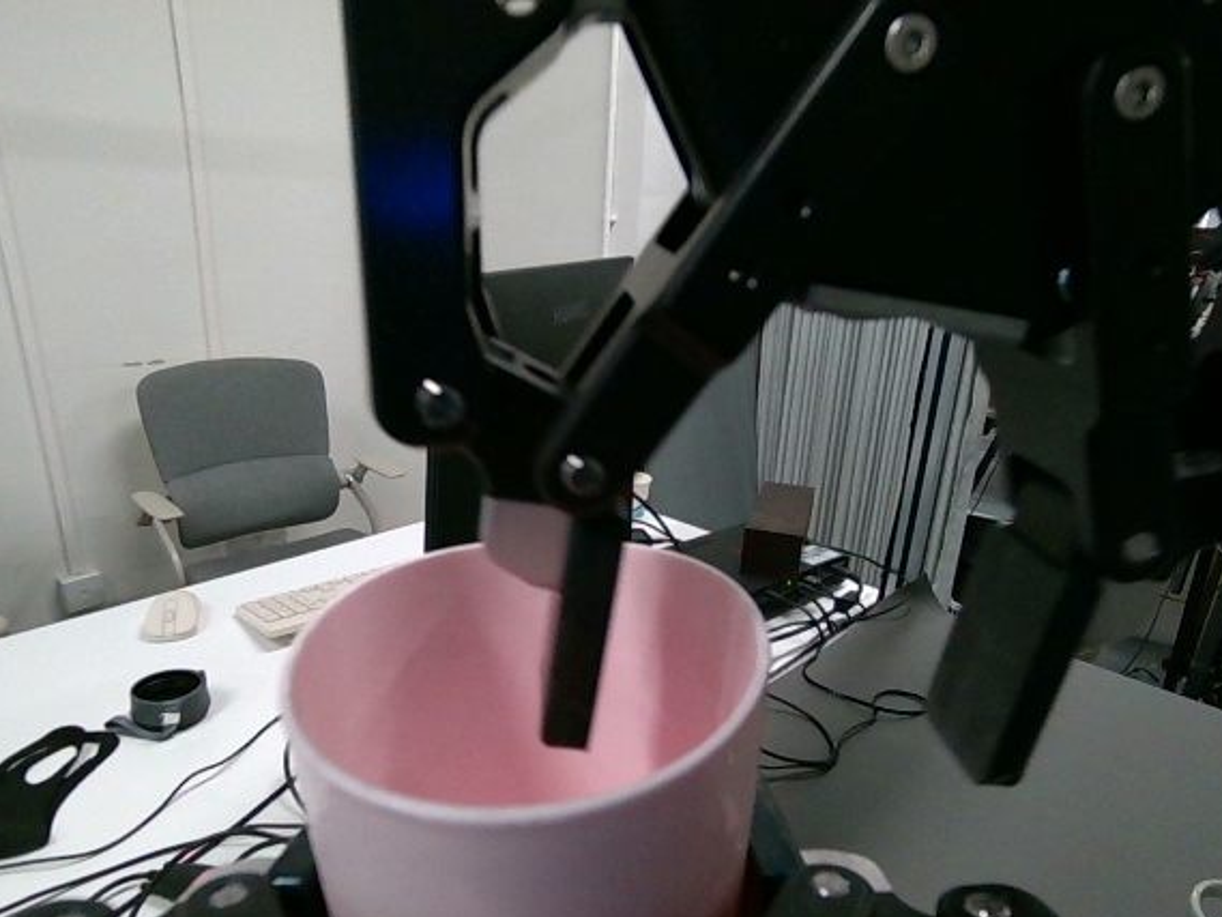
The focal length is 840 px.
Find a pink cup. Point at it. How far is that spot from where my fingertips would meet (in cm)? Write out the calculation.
Where the fingertips would meet: pixel (555, 839), depth: about 16.4 cm
Pink cup: pixel (522, 885), depth: about 9.2 cm
Ahead = object depth - fingertip depth = 9.2 - 16.4 = -7.2 cm
Right of the fingertips: about 0.1 cm
Down from the fingertips: about -2.2 cm
Total distance = sqrt(ahead^2 + right^2 + down^2) = sqrt((-7.2)^2 + 0.1^2 + (-2.2)^2) = 7.5 cm
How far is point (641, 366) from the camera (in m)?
0.106
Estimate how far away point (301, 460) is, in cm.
214.7
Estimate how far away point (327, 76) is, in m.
2.161
